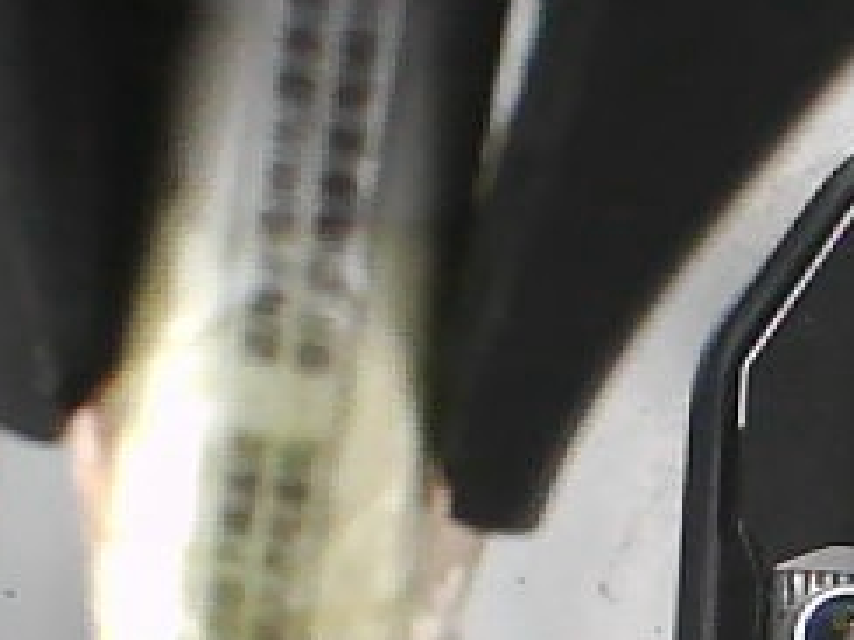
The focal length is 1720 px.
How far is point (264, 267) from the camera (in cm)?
7.2
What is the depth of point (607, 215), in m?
0.065
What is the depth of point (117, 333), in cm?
7.9
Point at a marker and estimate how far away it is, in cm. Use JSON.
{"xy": [278, 561], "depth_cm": 8.0}
